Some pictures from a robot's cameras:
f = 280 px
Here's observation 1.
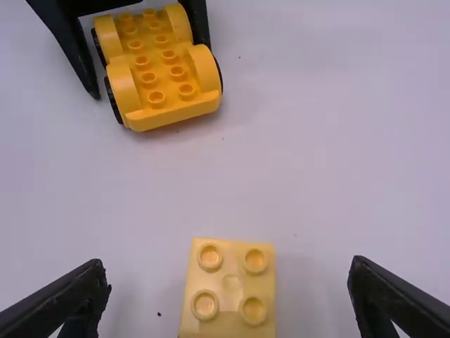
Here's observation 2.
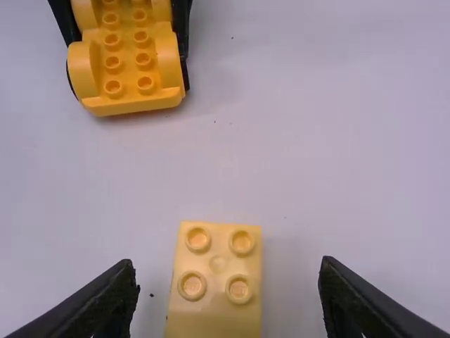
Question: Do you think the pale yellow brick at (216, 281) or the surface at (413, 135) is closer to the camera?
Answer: The pale yellow brick at (216, 281).

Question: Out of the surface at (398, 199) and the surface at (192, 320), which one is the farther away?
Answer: The surface at (398, 199).

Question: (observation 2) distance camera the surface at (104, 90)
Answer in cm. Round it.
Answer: 14 cm.

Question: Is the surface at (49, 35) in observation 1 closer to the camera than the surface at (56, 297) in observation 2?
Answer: Nope.

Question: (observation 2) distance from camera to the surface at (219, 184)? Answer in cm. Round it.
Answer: 14 cm.

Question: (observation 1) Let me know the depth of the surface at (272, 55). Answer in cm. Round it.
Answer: 20 cm.

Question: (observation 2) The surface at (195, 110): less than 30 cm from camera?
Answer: Yep.

